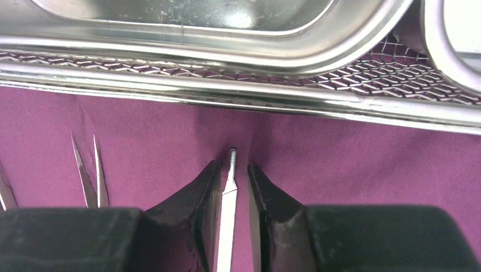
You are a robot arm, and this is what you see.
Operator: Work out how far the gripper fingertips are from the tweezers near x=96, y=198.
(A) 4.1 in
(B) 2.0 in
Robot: A
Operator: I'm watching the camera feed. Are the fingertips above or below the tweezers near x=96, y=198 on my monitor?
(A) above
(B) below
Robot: A
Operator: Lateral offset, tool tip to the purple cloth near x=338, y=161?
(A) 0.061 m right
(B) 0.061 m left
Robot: A
